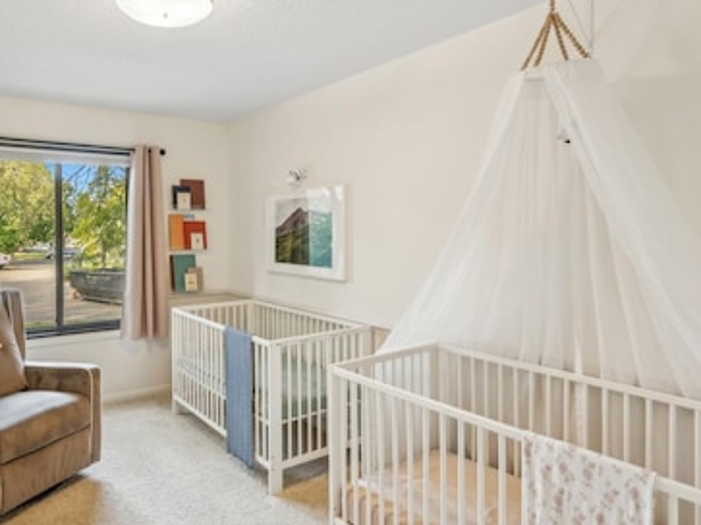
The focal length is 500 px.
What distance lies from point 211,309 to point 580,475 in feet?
9.90

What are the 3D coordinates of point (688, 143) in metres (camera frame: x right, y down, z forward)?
(1.18, -0.44, 2.04)

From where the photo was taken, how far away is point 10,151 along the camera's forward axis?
330 cm

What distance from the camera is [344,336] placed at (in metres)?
3.13

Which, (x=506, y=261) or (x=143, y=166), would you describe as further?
(x=143, y=166)

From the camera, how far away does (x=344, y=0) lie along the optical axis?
2142mm

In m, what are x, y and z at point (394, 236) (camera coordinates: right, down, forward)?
(0.23, -0.17, 3.07)

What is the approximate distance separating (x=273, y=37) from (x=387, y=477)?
2.16 metres

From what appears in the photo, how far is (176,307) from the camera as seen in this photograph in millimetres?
3814

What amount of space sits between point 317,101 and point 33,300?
272 cm

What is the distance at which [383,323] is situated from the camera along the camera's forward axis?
3.19 meters

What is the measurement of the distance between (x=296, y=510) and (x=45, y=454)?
132 centimetres

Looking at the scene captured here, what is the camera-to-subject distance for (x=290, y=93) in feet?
11.8

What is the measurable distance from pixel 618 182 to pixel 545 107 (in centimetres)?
57

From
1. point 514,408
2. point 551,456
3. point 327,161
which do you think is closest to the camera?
point 551,456

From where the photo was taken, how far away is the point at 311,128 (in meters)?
3.60

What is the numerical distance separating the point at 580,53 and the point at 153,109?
119 inches

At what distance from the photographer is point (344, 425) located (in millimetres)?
2281

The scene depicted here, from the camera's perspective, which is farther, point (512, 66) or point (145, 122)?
point (145, 122)

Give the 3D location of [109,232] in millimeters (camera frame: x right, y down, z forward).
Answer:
(-2079, -257, 4014)

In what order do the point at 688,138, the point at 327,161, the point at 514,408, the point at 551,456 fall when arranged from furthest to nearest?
the point at 327,161
the point at 514,408
the point at 688,138
the point at 551,456

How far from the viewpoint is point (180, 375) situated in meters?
3.68

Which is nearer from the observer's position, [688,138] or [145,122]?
[688,138]
